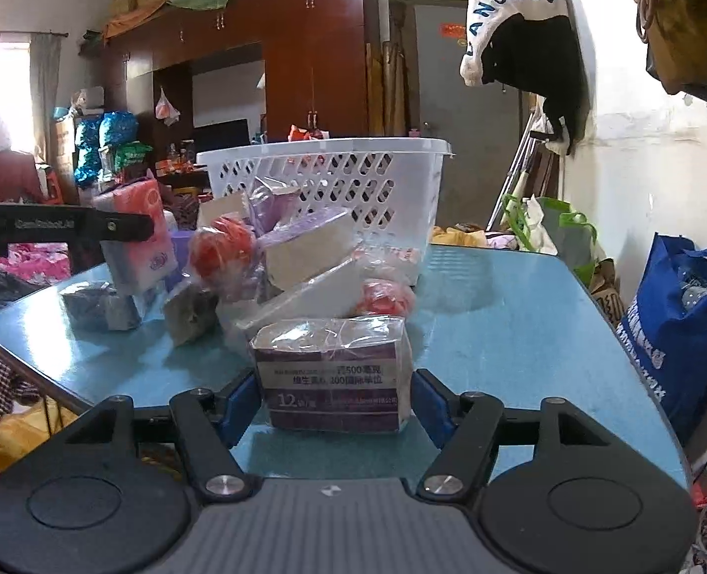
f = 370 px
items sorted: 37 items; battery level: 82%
Q1. In this image, which is closer: the glossy blue worktop @ x=515, y=334 or the point at x=575, y=33? Use a full sentence.
A1. Of the glossy blue worktop @ x=515, y=334 and the point at x=575, y=33, nearest the camera position is the glossy blue worktop @ x=515, y=334.

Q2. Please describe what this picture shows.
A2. A gripper is positioned around a plastic-wrapped box on a table, with a pile of other wrapped items and a white basket behind it, in a cluttered room.

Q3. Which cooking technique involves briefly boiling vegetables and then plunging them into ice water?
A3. Blanching

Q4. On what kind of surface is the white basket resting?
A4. It is resting on a blue tabletop with a smooth, shiny finish.

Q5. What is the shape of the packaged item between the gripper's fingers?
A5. A rectangular box

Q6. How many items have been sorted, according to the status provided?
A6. 37 items

